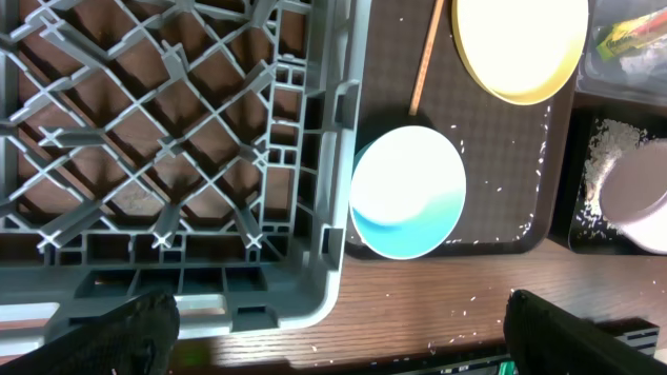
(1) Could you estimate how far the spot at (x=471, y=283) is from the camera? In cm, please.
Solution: 40.8 centimetres.
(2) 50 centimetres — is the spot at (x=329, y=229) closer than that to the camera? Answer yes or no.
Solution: Yes.
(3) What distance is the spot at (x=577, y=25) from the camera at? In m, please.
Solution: 0.386 metres.
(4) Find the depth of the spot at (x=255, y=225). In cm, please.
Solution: 23.6 centimetres.
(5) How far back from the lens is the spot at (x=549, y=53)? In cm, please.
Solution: 39.2 centimetres.
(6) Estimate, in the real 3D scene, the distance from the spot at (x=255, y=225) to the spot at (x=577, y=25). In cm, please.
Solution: 42.3 centimetres.
